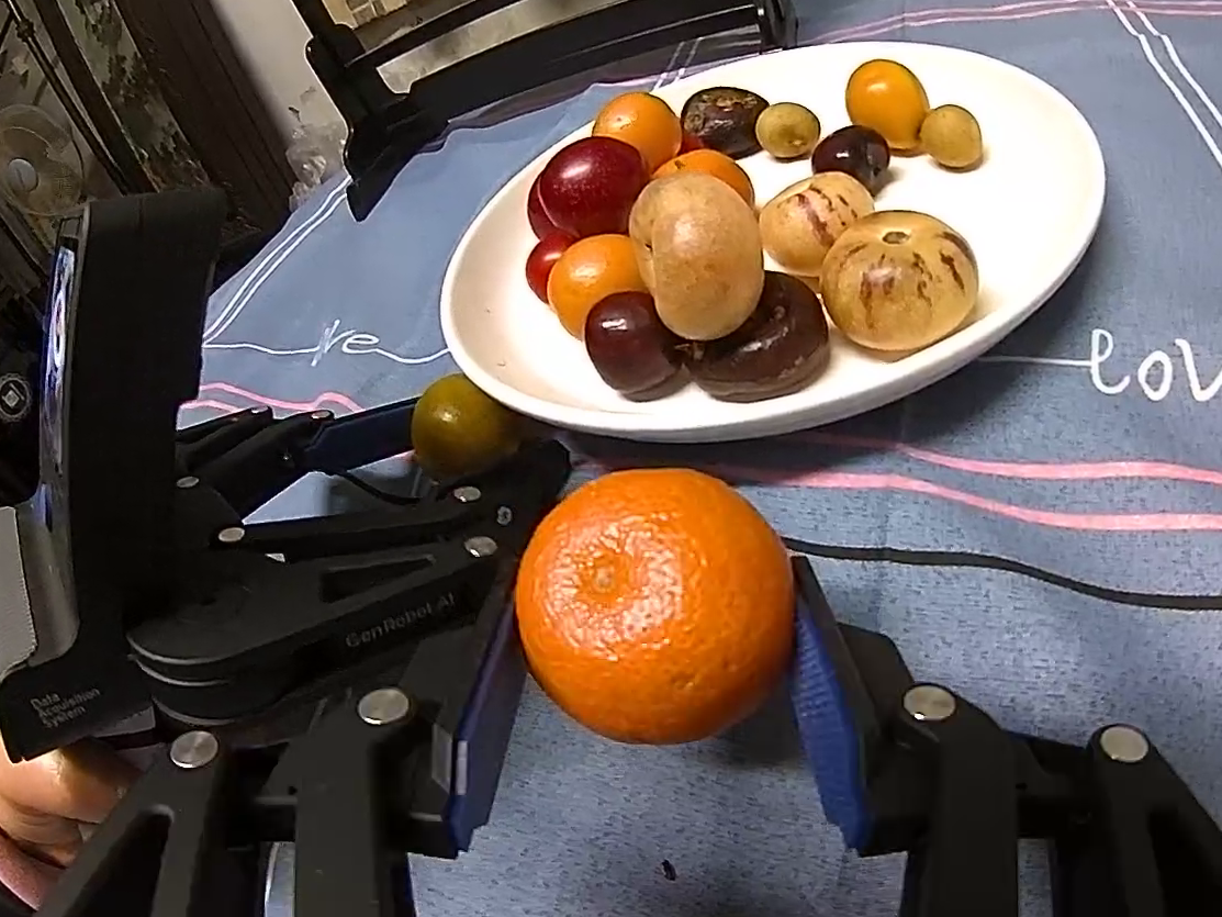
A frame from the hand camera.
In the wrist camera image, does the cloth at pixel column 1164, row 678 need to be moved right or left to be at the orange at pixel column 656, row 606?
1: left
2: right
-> 1
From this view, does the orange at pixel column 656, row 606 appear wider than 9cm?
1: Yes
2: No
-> 2
